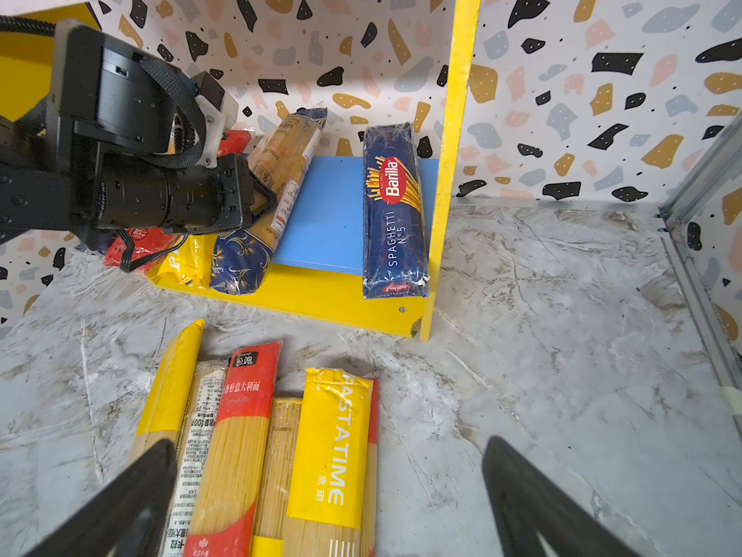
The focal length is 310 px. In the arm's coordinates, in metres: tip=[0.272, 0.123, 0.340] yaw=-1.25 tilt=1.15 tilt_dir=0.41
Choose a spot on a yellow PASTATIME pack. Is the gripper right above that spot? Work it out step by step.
Yellow PASTATIME pack: at (332, 436)
Where the gripper would land: (382, 518)
Offset right in the image ≈ -0.045 m
Offset up in the image ≈ 0.068 m
Image right, in the arm's axes = (cos(yaw), sin(yaw)) = (cos(-1.25), sin(-1.25)) = (0.315, -0.949)
Image up, in the arm's axes = (-sin(yaw), cos(yaw)) = (0.949, 0.315)
Move = offset right × image right + offset up × image up = -0.045 × (0.315, -0.949) + 0.068 × (0.949, 0.315) = (0.050, 0.064) m
New position = tip + move = (0.272, 0.123) + (0.050, 0.064) = (0.322, 0.187) m
Distance to move = √(0.050² + 0.064²) = 0.081 m
Lined up (within 0.02 m)? 0.081 ≥ 0.02, so no
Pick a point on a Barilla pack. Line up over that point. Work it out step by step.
Barilla pack: at (394, 268)
Where the gripper would land: (382, 518)
Offset right in the image ≈ 0.040 m
Offset up in the image ≈ 0.175 m
Image right, in the arm's axes = (cos(yaw), sin(yaw)) = (cos(-1.25), sin(-1.25)) = (0.315, -0.949)
Image up, in the arm's axes = (-sin(yaw), cos(yaw)) = (0.949, 0.315)
Move = offset right × image right + offset up × image up = 0.040 × (0.315, -0.949) + 0.175 × (0.949, 0.315) = (0.179, 0.017) m
New position = tip + move = (0.272, 0.123) + (0.179, 0.017) = (0.451, 0.140) m
Distance to move = √(0.179² + 0.017²) = 0.180 m
Lined up to begin with (within 0.02 m)? 0.180 ≥ 0.02, so no
